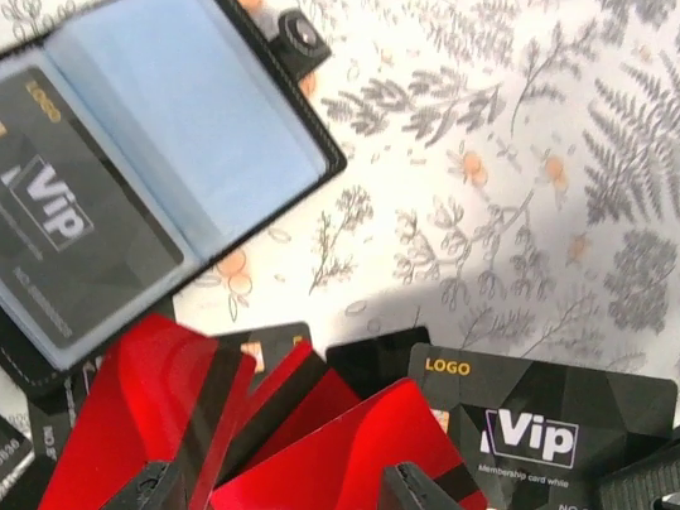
Query: If you cropped rows off the top of the photo one at a time, which of the free sleeve near x=205, y=131 or the red cards near x=141, y=422 would disappear first?
A. the red cards B. the free sleeve
Result: B. the free sleeve
Query: Working up from the photo's lower edge, would the red cards near x=141, y=422 be met sooner than the free sleeve near x=205, y=131?
A. yes B. no
Result: A. yes
Query: Suppose two copies of the red cards near x=141, y=422 slid sideways at the same speed in opposite directions. Which way, right or left, is the one that exits the photo first going?
A. left B. right
Result: A. left
